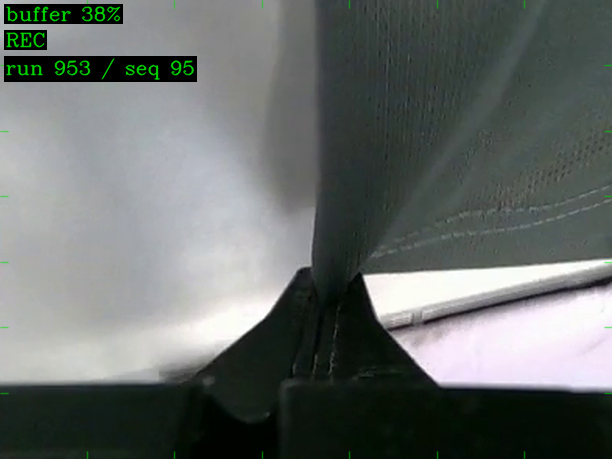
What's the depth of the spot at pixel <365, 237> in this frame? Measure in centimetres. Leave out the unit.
13.6
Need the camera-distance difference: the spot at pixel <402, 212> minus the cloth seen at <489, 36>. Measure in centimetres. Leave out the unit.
3.9
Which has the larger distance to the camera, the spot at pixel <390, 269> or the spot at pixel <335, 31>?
spot at pixel <390, 269>
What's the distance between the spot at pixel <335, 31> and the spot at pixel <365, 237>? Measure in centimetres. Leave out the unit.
5.1
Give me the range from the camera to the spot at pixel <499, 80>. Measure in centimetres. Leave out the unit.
10.9
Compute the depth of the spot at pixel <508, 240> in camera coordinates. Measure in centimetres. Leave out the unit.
16.4
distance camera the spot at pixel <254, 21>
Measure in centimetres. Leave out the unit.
9.6
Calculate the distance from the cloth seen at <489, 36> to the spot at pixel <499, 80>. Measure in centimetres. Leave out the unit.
1.2
